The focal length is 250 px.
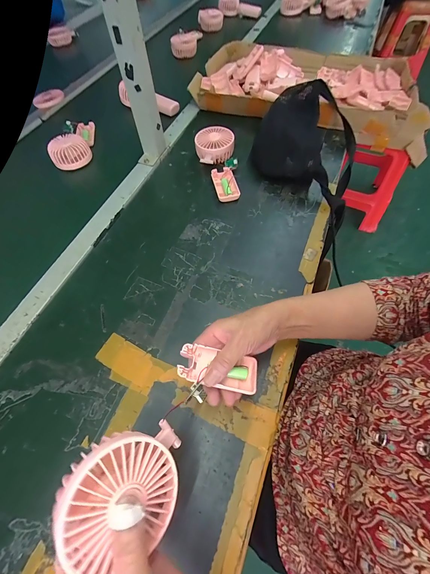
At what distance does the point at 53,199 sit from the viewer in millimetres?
747

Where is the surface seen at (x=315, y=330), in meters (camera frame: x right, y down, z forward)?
(0.131, 0.057, 0.328)

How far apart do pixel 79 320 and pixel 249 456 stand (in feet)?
1.041

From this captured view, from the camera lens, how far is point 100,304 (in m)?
0.421

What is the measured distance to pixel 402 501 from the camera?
187 millimetres

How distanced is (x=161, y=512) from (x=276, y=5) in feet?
5.812

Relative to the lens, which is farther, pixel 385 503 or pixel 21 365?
pixel 21 365

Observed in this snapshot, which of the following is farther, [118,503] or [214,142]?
[214,142]

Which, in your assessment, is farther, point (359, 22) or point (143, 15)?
point (143, 15)

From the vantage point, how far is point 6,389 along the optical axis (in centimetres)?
36.1

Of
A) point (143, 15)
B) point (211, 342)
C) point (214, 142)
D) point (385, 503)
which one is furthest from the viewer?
point (143, 15)

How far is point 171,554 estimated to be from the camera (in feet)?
0.887

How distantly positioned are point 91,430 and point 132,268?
25.6cm

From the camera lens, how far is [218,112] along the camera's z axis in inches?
26.92

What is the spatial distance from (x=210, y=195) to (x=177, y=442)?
0.455 meters

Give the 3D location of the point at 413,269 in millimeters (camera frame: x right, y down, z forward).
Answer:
(1036, -93, 1323)

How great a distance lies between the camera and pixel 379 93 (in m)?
0.657

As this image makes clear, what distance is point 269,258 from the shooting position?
0.453 metres

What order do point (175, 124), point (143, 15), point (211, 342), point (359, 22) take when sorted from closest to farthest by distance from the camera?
point (211, 342), point (175, 124), point (359, 22), point (143, 15)

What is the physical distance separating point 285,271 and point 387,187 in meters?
1.242

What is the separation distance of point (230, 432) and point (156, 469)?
0.136 meters

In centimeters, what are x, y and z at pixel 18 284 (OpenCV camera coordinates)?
(-58.3, -0.6, 75.2)

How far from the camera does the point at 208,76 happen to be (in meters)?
0.732
